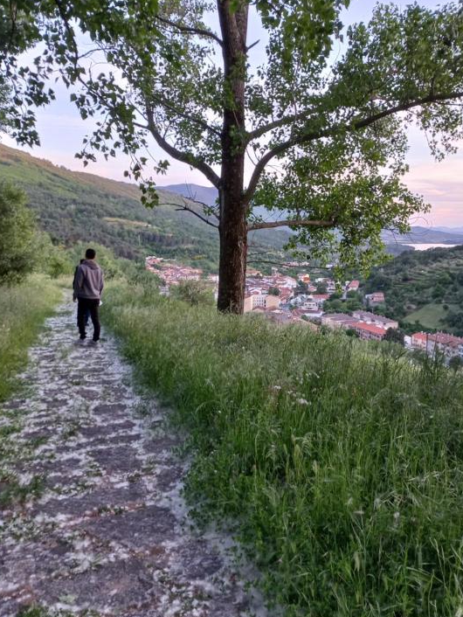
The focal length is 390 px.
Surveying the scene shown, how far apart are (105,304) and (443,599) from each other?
14.8m

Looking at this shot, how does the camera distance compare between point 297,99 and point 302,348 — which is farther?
point 297,99

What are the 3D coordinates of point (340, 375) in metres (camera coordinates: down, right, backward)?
(0.80, 1.30, -4.57)

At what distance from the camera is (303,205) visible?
11473mm

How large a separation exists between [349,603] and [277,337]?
16.7 ft

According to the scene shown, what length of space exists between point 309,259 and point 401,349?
307 inches

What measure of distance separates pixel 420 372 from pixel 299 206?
26.3 feet

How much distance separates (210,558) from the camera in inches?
105

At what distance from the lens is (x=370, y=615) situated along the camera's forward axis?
1.90 meters

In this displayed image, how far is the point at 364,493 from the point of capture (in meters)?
2.67

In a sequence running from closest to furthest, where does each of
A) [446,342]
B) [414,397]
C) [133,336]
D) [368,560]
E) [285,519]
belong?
[368,560]
[285,519]
[414,397]
[446,342]
[133,336]

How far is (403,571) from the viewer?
6.48 ft

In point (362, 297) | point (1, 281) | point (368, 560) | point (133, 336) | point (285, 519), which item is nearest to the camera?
point (368, 560)

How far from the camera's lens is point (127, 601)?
2.28 metres

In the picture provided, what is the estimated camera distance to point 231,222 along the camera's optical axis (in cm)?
1036

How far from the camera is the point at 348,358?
200 inches

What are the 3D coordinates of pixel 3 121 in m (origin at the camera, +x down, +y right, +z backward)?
(-6.96, -8.49, -14.86)

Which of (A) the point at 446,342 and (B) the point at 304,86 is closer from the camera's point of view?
(A) the point at 446,342

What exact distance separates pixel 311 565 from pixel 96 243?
83.1 meters

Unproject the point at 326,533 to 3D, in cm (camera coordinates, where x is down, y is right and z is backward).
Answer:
(147, 62, -248)

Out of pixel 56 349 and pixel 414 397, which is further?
pixel 56 349

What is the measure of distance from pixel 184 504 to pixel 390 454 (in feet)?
5.72

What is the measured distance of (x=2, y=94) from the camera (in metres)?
14.3
